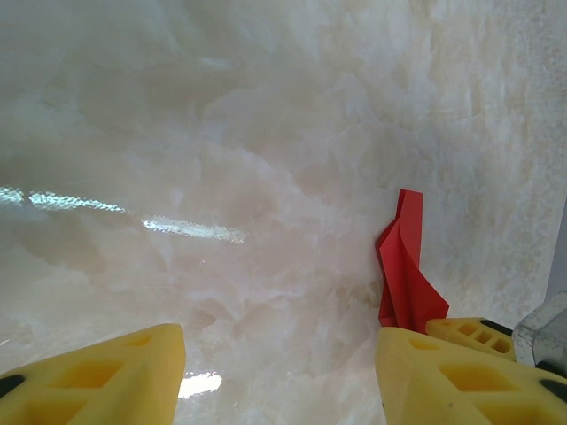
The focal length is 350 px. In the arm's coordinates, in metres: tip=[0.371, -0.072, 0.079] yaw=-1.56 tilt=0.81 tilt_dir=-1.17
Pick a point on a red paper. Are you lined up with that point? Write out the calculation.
Red paper: at (410, 301)
Spot straight below the gripper: (168, 280)
Error right in the image: about 0.173 m
Error up in the image: about -0.056 m
Image right, in the arm's axes = (cos(yaw), sin(yaw)) = (cos(-1.56), sin(-1.56)) = (0.011, -1.000)
Image up, in the arm's axes = (-sin(yaw), cos(yaw)) = (1.000, 0.011)
Move = error right * image right + error up * image up = 0.173 * (0.011, -1.000) + (-0.056) * (1.000, 0.011) = (-0.054, -0.174) m
New position = tip + move = (0.371, -0.072) + (-0.054, -0.174) = (0.317, -0.246) m
Distance to move = sqrt((-0.054)^2 + (-0.174)^2) = 0.182 m
Lined up (within 0.02 m)? 0.182 >= 0.02, so no
